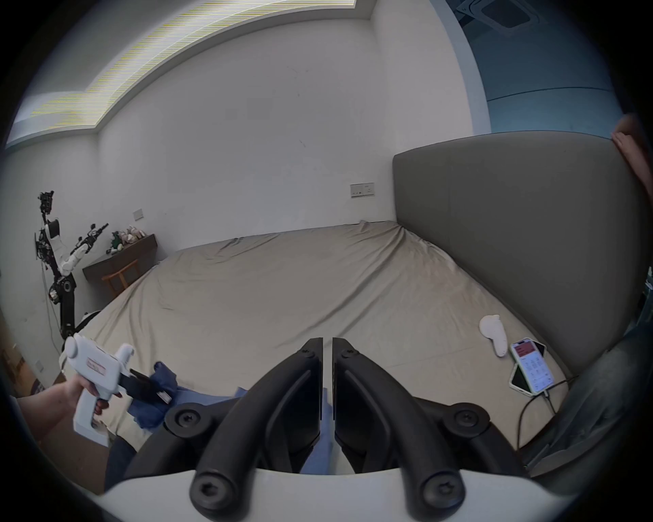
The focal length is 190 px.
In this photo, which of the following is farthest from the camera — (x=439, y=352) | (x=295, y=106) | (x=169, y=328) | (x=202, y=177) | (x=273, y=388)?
(x=202, y=177)

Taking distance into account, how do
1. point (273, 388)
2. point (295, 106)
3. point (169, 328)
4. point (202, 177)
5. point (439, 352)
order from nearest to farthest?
point (273, 388) → point (439, 352) → point (169, 328) → point (295, 106) → point (202, 177)

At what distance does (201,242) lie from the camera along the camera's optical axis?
58.69 inches

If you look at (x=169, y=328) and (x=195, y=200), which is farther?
(x=195, y=200)

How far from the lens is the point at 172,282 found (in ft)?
2.85

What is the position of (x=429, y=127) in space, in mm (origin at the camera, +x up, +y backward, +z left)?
(1004, -1087, -766)

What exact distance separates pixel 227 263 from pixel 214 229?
25.55 inches

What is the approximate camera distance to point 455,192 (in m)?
0.61

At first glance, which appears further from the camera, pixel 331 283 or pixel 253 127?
pixel 253 127

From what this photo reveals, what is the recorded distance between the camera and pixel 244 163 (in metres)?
1.25

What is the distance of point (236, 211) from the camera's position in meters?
1.39

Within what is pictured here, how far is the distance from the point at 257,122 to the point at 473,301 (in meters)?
1.62

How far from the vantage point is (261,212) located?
1406 millimetres

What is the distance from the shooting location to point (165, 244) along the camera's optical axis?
1485 millimetres

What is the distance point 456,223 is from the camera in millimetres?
640

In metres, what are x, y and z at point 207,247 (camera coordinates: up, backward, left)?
(0.114, -1.394, 0.977)

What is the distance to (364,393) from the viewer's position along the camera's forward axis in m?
0.06

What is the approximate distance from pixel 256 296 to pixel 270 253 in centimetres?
44.2

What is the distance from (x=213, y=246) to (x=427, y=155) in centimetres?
156.5

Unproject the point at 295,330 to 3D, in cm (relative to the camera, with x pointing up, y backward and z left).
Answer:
(-18.5, -49.7, 8.5)

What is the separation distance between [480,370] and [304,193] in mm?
1386

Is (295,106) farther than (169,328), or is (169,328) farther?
(295,106)

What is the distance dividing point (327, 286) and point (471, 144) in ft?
2.34
